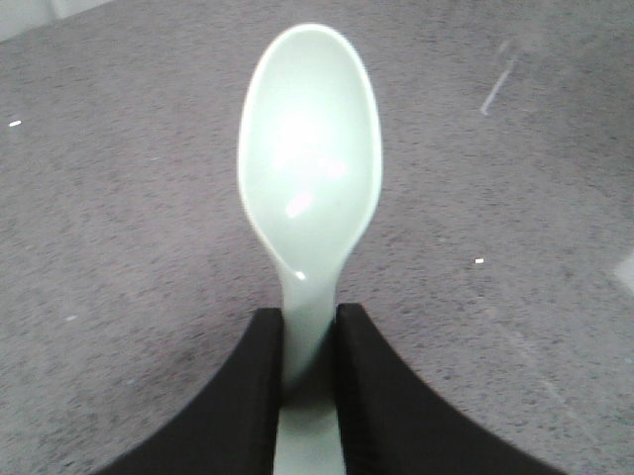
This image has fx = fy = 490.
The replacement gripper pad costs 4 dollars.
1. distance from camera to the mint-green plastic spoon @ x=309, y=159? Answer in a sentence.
It's roughly 13.2cm from the lens.
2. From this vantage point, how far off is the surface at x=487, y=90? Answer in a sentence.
The surface at x=487, y=90 sits about 51.2cm away.
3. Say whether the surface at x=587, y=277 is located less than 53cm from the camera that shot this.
Yes
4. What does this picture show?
It shows a pale mint-green spoon between your dark gripper fingers, in front of a grey speckled surface.
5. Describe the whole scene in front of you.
A pale mint-green spoon is upright in the view, with its rounded bowl towards the top and its handle between two dark gripper fingers. Behind it is a grey, speckled surface with a few small light marks. Paler areas show at the upper left and right edges.
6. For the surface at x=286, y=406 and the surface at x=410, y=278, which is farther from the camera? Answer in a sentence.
The surface at x=410, y=278 lies farther out.
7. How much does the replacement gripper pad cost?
The replacement gripper pad costs 4 dollars.
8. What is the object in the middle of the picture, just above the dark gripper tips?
A pale mint-green spoon
